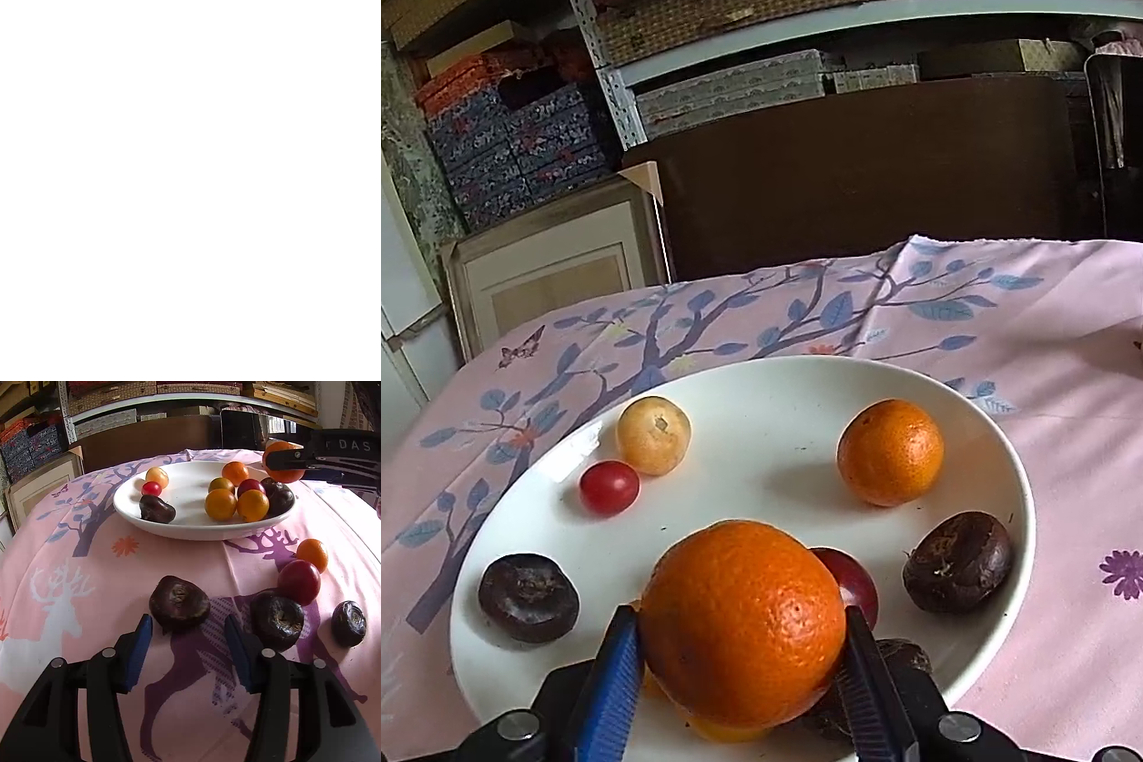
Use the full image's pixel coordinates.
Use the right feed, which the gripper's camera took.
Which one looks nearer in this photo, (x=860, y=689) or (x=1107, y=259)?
(x=860, y=689)

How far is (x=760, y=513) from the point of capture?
26.2 centimetres

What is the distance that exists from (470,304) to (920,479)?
138.0 cm

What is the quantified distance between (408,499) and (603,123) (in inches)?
42.42

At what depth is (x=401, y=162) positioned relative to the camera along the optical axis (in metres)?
1.21

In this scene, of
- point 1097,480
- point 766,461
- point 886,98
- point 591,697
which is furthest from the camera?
point 886,98

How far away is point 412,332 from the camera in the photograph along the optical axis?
4.154 ft

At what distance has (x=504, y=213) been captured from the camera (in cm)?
136.2

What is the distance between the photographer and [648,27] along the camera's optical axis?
96.2cm

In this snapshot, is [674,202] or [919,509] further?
[674,202]

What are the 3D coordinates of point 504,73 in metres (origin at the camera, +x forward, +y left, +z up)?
(1.221, 0.657, 0.852)

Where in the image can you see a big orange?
(742, 619)

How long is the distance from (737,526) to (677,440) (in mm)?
191

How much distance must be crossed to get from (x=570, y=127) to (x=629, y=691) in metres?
1.37

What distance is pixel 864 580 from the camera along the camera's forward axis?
175mm

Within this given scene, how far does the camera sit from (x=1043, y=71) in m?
0.86

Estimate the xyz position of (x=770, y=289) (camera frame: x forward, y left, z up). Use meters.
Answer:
(0.496, -0.007, 0.082)

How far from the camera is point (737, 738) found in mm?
150
